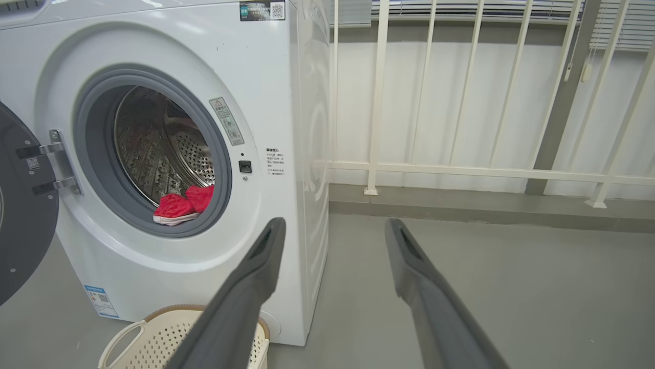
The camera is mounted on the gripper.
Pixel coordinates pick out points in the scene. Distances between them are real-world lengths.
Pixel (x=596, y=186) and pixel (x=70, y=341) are 82 inches apart.
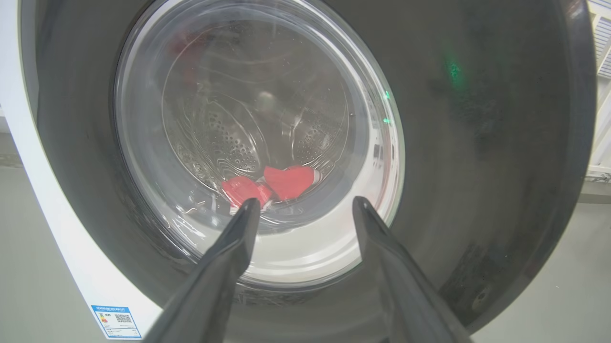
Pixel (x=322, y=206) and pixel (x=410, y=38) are 10 inches apart.
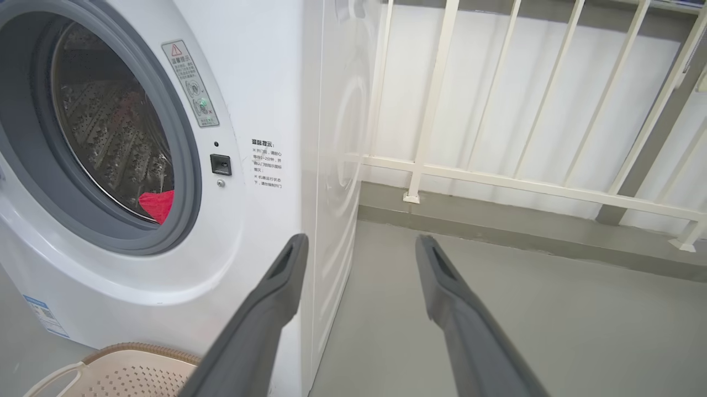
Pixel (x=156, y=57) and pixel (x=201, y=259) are 10 inches apart.
